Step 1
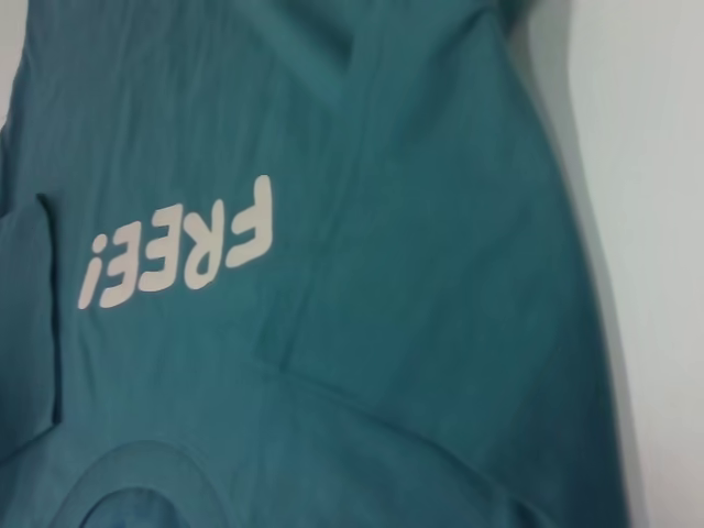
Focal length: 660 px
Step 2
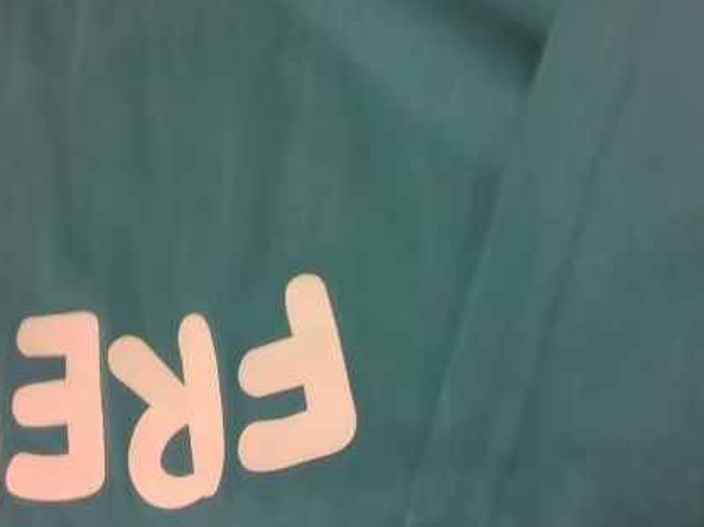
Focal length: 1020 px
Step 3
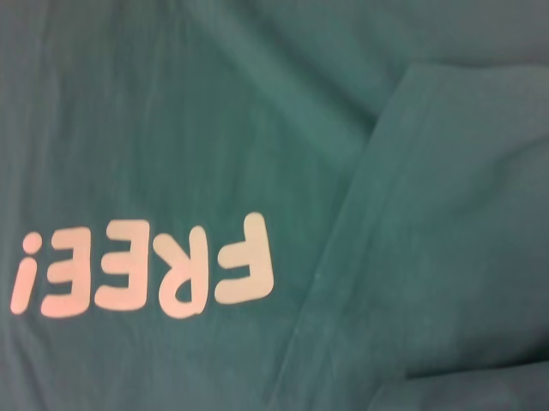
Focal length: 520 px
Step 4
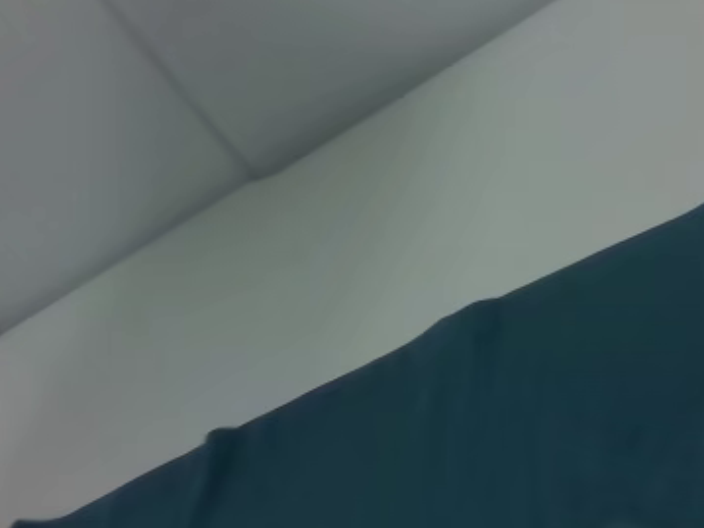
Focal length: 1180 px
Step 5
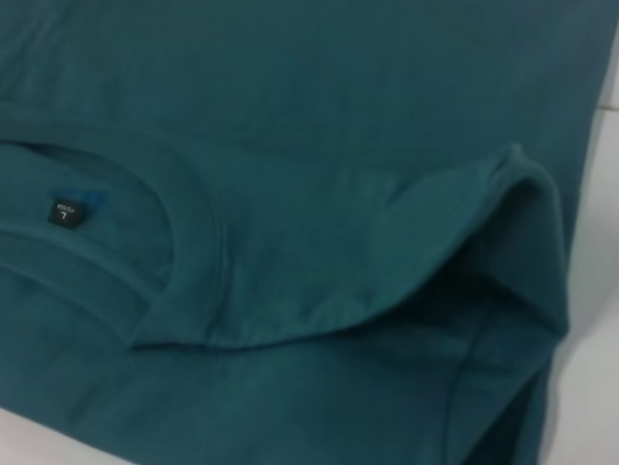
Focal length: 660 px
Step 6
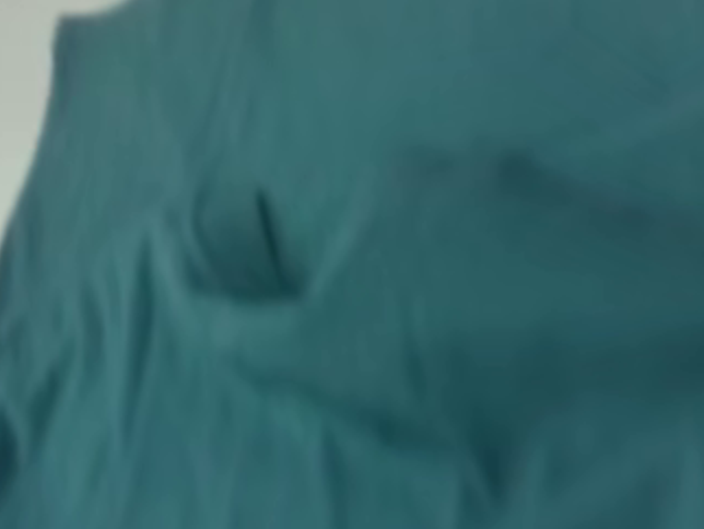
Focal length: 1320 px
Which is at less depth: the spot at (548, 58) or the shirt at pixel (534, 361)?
the shirt at pixel (534, 361)
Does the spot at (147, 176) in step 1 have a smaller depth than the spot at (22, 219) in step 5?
no
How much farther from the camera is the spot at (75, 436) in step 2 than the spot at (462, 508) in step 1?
58 millimeters
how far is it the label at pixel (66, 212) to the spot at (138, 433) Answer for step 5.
139 millimeters
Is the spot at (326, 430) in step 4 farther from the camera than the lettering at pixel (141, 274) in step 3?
yes
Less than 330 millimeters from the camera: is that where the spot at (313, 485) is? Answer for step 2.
yes
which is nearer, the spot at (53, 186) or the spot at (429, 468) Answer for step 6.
the spot at (429, 468)
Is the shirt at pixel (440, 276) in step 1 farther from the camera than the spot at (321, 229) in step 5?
no
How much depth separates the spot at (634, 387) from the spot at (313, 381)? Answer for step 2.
36 millimeters
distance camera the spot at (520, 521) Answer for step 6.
305 millimeters
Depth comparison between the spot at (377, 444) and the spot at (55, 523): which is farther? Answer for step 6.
the spot at (55, 523)
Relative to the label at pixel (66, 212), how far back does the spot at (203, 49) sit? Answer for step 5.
59 millimeters
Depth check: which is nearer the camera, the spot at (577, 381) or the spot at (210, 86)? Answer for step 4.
the spot at (577, 381)
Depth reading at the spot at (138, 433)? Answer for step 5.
276 millimeters
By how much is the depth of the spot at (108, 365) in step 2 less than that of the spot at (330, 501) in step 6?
69 millimeters
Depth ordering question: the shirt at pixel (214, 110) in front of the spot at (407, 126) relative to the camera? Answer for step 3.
no
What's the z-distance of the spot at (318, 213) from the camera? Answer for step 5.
329 millimeters
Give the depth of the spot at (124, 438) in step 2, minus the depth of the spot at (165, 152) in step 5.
-87 millimeters
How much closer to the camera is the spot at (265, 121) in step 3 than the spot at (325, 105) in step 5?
71 millimeters
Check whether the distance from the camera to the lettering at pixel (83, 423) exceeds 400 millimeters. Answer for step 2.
no
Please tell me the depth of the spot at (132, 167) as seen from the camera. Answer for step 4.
1153 millimeters
